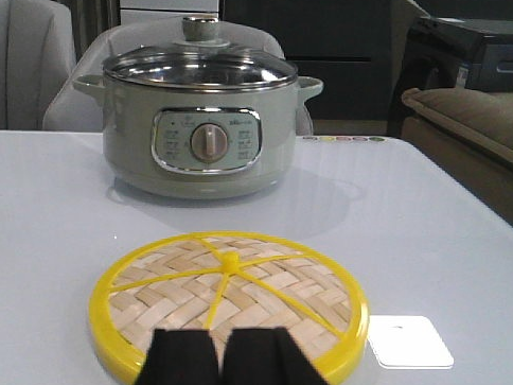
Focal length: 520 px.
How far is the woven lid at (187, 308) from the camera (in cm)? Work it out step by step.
Physical size ≈ 21.5 cm
Edges: (90, 308), (367, 308)
Size in the image = 367 - 90 = 277 px
Distance = focal length × physical size / size in the image = 520 × 21.5 / 277 = 40.4 cm
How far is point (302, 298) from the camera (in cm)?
39.8
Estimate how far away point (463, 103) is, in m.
1.459
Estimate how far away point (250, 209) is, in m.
0.615
